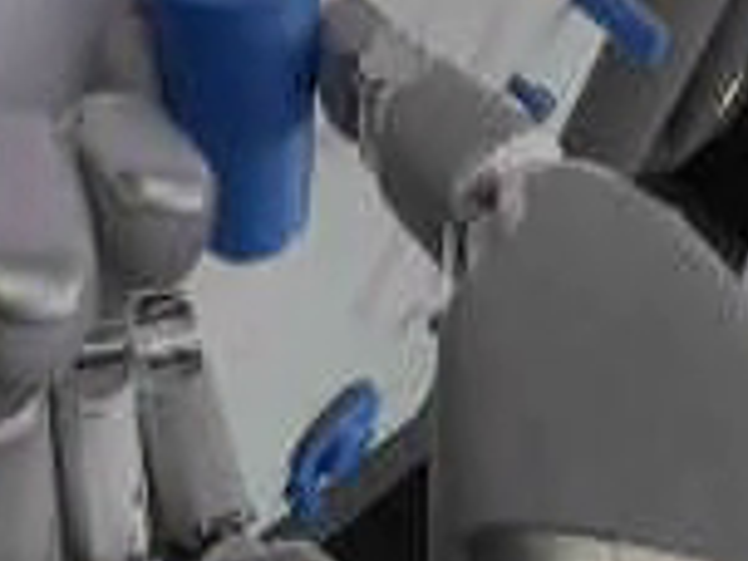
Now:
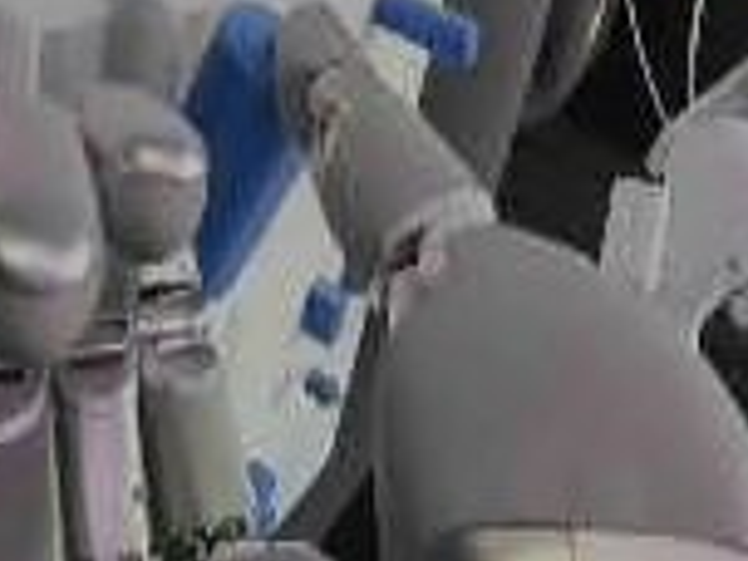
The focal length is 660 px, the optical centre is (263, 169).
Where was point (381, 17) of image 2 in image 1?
out of view
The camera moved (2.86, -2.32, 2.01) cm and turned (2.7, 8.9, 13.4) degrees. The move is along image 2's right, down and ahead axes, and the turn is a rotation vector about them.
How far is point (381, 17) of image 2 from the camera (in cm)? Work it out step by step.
Same point in image 1: out of view, so can't triangulate
Estimated depth ~ 24.2 cm
